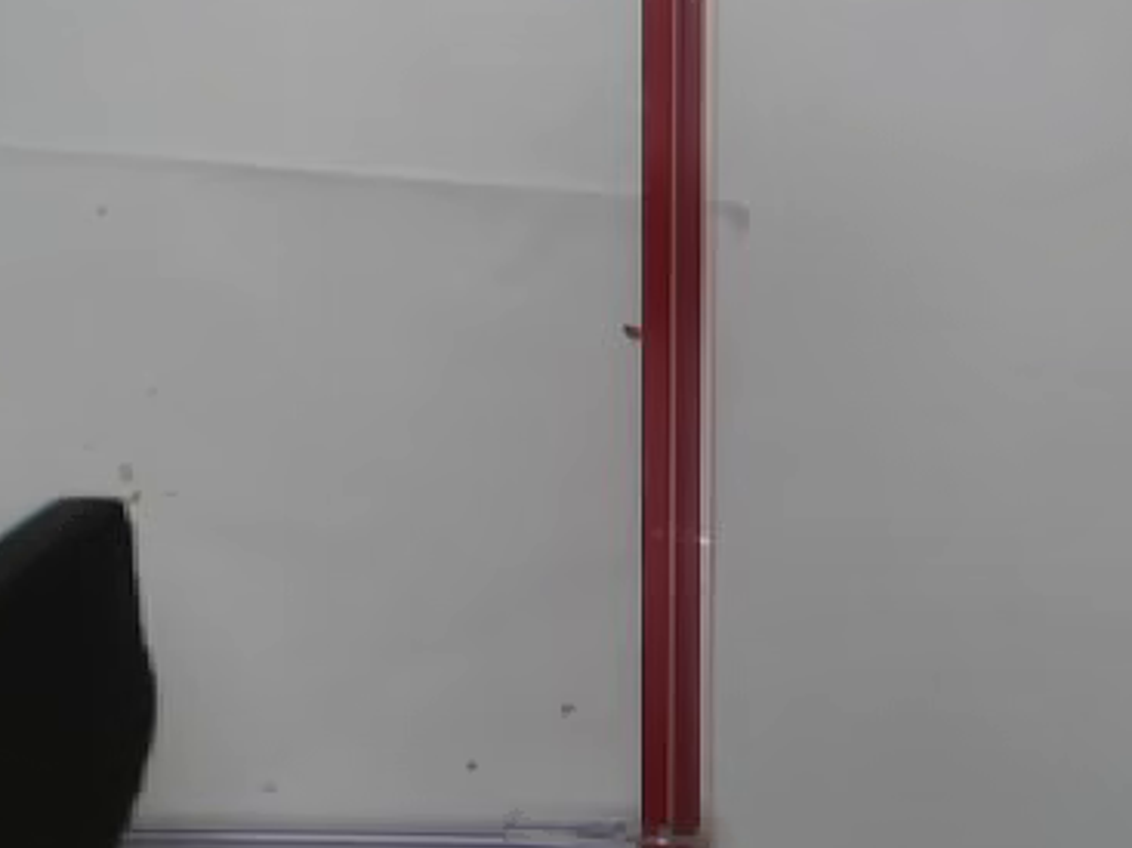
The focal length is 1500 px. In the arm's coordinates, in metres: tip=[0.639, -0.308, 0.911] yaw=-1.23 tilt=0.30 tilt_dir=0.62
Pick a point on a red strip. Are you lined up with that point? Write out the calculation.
Red strip: pixel (677, 220)
Where the gripper would land: (719, 317)
Gap right in the picture ≈ -0.007 m
Gap up in the picture ≈ 0.017 m
Picture right, in the arm's axes = (cos(yaw), sin(yaw)) = (cos(-1.23), sin(-1.23)) = (0.334, -0.942)
Picture up, in the arm's axes = (-sin(yaw), cos(yaw)) = (0.942, 0.334)
Move = gap right × picture right + gap up × picture up = -0.007 × (0.334, -0.942) + 0.017 × (0.942, 0.334) = (0.014, 0.012) m
Target = tip + move = (0.639, -0.308) + (0.014, 0.012) = (0.653, -0.296) m
Length of the move = √(0.014² + 0.012²) = 0.018 m
Lined up (within 0.02 m)? 0.018 < 0.02, so yes
